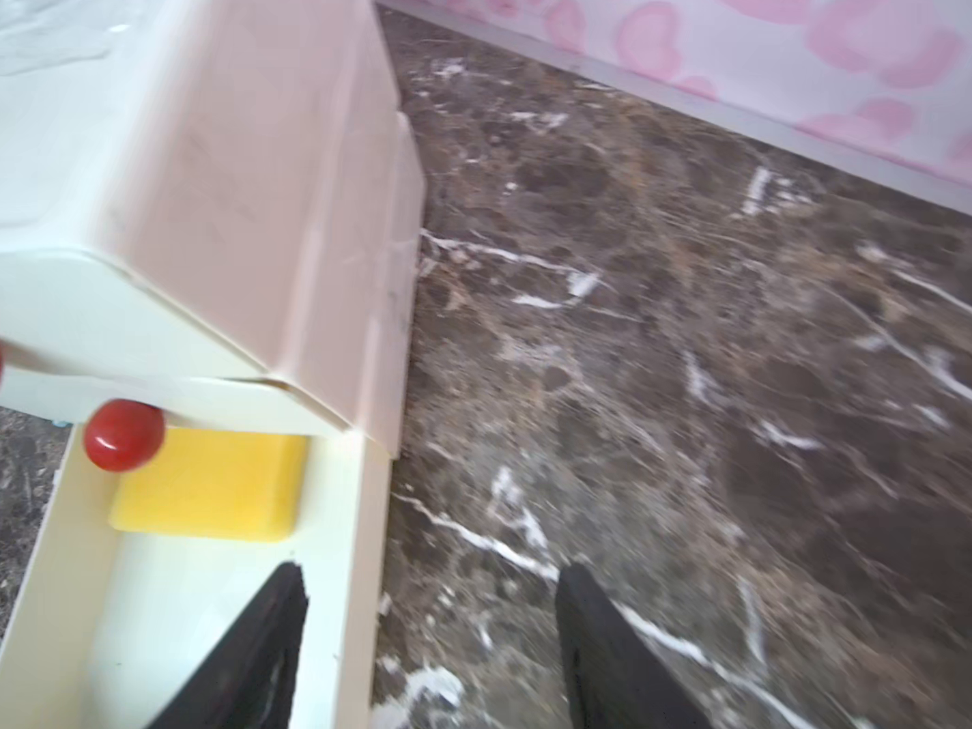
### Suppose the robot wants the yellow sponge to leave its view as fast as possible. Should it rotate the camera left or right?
right

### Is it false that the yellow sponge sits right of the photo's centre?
yes

